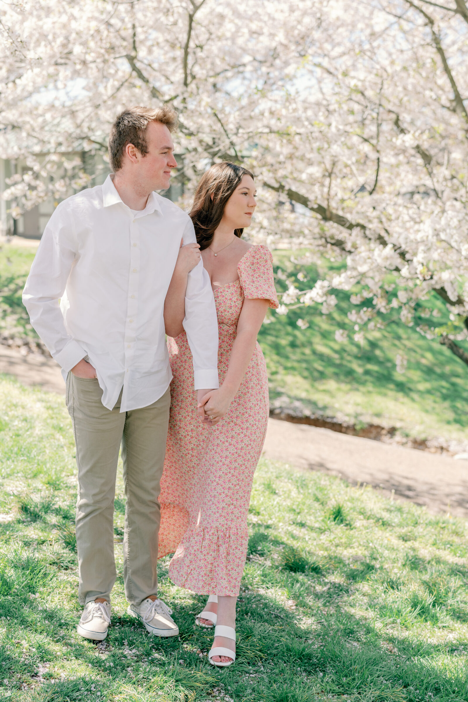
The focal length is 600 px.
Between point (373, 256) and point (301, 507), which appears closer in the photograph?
point (301, 507)

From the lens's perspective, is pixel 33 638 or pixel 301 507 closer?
pixel 33 638

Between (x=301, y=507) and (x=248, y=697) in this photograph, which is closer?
(x=248, y=697)

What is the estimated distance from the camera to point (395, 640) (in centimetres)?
258

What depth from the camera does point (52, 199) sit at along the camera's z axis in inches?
555

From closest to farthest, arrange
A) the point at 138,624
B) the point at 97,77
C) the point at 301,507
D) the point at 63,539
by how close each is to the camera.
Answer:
the point at 138,624 → the point at 63,539 → the point at 301,507 → the point at 97,77

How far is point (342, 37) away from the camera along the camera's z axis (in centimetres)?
745

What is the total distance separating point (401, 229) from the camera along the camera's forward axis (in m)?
4.98

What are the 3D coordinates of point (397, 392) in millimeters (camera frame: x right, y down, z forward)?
(2441, 625, 8930)

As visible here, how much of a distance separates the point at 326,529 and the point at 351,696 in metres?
1.53

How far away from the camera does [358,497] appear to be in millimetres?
4324

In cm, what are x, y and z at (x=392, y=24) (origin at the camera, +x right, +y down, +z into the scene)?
(171, -353, 648)

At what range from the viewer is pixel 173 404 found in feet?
8.74

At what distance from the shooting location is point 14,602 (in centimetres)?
242

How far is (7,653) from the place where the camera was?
209 cm

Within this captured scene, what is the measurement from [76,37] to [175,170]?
1.58 m

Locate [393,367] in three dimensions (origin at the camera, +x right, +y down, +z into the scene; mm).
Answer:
(2541, 268, 9570)

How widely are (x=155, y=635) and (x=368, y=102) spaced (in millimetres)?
5161

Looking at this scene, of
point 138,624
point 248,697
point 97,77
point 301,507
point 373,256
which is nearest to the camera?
point 248,697

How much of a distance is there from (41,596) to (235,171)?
1.98 metres

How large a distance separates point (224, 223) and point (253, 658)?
70.8 inches

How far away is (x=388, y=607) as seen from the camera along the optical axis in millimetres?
2811

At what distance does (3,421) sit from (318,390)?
5.21 metres
